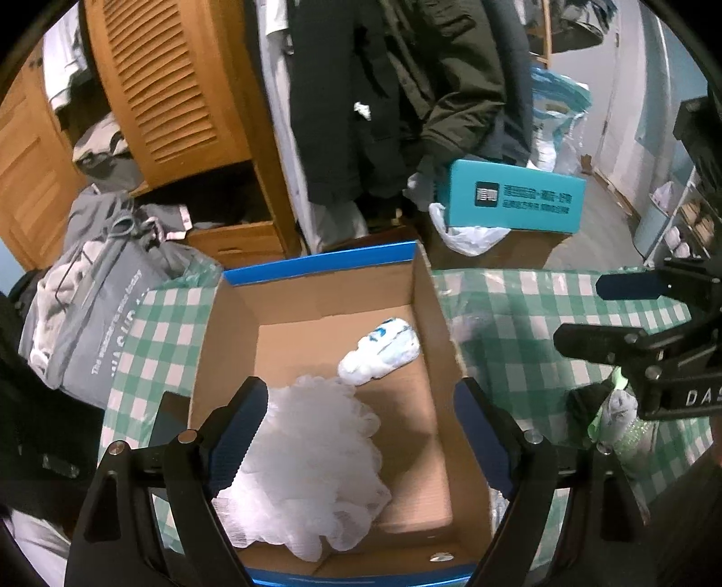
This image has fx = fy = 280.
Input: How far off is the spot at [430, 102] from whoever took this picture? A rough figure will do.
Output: 45 cm
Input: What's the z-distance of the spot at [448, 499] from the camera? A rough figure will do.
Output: 22 cm
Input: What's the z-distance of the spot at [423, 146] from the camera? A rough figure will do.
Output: 47 cm
